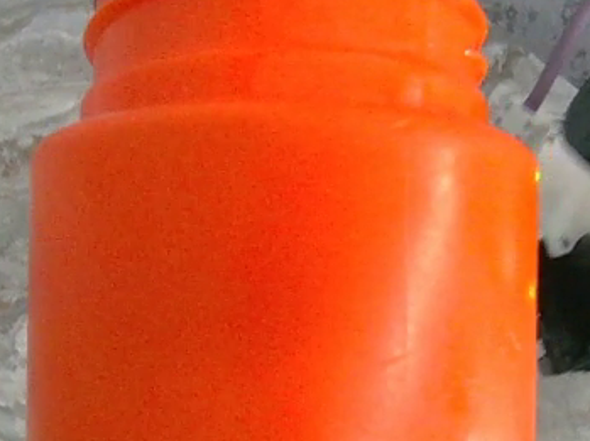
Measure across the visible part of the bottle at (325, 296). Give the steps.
True size ≈ 4.8 cm
Opposite edges: (30, 294), (534, 299)
Apparent size = sqrt((534 - 30)^2 + (299 - 294)^2) = 504 px
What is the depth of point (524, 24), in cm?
69.0
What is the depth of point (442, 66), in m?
0.060
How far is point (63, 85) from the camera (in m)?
0.440
